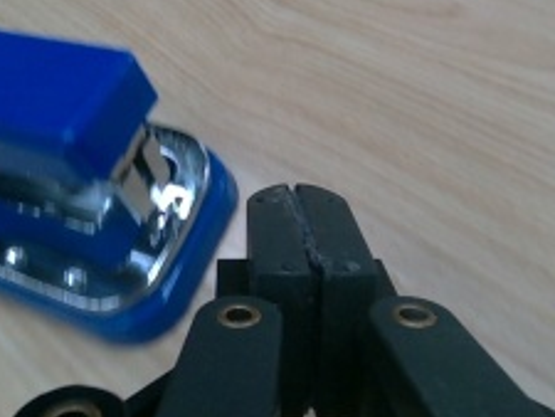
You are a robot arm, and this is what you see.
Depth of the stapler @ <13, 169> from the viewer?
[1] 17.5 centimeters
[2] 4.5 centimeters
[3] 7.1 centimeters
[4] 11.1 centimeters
[4] 11.1 centimeters
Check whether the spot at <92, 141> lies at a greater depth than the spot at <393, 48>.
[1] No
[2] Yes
[1] No
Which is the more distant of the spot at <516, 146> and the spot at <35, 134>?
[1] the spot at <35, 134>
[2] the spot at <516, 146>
[2] the spot at <516, 146>
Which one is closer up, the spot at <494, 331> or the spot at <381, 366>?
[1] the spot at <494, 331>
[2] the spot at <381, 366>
[2] the spot at <381, 366>
